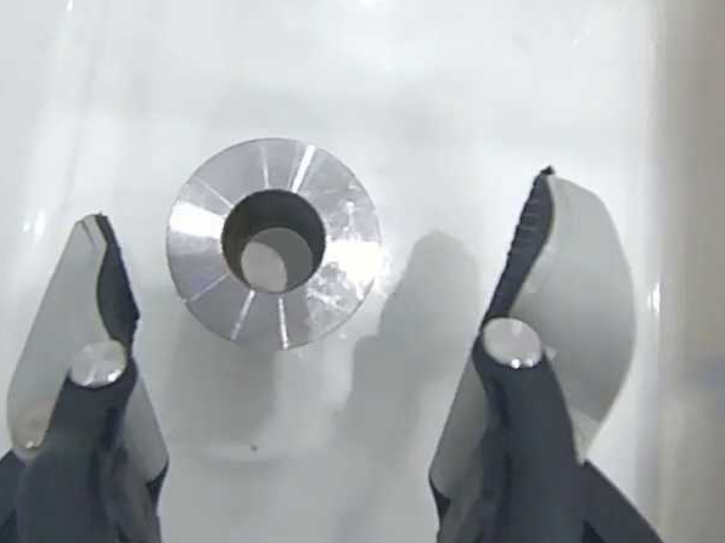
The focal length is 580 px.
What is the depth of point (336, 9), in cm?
16.7
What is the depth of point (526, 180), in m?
0.163
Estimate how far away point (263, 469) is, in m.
0.149
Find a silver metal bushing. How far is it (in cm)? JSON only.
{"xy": [274, 227], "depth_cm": 12.2}
